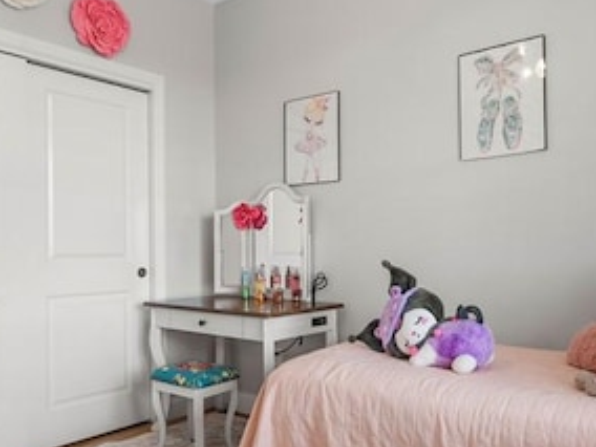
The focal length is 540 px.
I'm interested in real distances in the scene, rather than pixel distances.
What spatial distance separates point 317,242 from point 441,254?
792 mm

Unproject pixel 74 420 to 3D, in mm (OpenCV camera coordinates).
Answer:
(-1212, 1098, 2967)

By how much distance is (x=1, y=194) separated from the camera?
2795mm

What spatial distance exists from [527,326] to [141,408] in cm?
230

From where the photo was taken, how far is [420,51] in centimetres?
276

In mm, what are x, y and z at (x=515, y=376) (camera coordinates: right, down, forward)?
(730, 514, 1688)

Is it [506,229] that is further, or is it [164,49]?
[164,49]

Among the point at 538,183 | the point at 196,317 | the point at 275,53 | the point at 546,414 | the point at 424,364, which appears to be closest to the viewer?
the point at 546,414

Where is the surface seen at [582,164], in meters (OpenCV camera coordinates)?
(1.22, -0.24, 2.21)

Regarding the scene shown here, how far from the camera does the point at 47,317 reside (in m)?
2.92

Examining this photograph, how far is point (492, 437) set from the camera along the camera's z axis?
137cm

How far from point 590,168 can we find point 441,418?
52.7 inches

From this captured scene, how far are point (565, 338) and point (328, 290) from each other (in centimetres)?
132

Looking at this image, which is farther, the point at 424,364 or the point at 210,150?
the point at 210,150

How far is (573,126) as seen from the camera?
7.37 feet

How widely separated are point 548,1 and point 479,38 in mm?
326

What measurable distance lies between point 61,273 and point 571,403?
8.50 feet

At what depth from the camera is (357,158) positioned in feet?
9.78

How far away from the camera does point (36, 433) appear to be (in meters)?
2.82

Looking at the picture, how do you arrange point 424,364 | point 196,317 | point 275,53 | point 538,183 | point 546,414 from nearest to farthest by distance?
point 546,414 < point 424,364 < point 538,183 < point 196,317 < point 275,53

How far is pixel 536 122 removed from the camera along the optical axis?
2.34 m

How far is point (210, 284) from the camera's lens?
144 inches

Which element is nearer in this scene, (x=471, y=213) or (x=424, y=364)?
(x=424, y=364)
